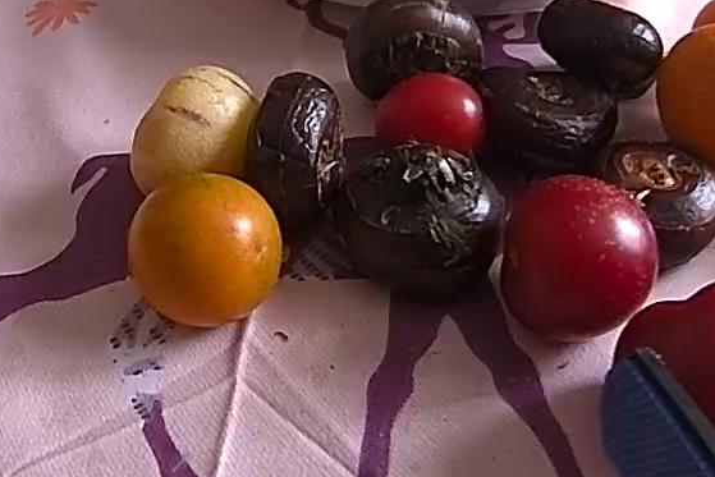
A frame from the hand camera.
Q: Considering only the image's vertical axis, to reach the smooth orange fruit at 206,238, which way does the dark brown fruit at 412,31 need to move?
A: down
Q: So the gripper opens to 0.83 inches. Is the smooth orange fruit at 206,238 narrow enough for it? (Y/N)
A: N
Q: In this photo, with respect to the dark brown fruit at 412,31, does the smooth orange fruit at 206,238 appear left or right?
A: left
